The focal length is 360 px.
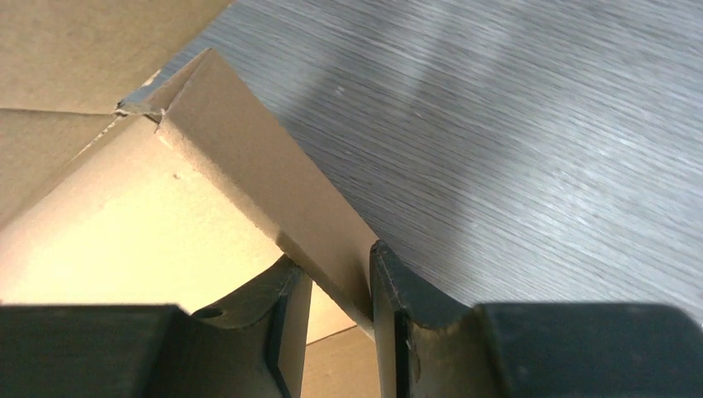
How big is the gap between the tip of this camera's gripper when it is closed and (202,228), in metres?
0.06

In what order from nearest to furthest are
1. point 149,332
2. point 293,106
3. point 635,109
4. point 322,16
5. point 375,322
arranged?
point 149,332, point 375,322, point 635,109, point 322,16, point 293,106

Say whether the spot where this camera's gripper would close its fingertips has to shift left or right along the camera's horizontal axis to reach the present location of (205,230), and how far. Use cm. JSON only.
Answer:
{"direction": "left", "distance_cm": 6.1}

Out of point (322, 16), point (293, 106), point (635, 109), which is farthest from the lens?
point (293, 106)

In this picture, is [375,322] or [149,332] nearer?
[149,332]

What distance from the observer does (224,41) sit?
209 millimetres

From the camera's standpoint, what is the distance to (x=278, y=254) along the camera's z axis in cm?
16.6

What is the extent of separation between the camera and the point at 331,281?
0.11 meters

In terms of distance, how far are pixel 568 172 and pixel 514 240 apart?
0.04 m

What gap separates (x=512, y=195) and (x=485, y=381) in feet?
0.53

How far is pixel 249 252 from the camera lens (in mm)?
167

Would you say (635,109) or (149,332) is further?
(635,109)

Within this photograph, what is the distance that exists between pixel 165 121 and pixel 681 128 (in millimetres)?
188

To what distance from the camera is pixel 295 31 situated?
0.19 metres

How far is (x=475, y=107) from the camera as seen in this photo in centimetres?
17.1

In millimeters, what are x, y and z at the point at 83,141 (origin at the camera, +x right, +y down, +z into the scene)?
(-106, -25, 142)

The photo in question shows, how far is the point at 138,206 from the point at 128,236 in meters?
0.02

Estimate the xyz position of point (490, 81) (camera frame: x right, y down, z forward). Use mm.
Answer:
(66, -56, 164)

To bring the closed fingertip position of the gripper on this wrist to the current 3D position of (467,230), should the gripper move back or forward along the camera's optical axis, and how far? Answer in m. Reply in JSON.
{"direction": "forward", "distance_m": 0.046}

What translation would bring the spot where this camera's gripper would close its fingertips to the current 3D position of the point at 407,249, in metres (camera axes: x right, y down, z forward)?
(0.039, 0.009, 0.065)

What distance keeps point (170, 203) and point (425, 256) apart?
0.14 meters

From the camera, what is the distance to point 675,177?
151mm

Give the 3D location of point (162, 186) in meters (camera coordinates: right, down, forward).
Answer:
(-0.078, -0.007, 0.151)

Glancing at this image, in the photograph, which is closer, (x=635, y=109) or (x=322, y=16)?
(x=635, y=109)

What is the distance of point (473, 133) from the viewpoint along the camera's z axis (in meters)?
0.17

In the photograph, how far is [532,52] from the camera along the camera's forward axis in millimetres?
154
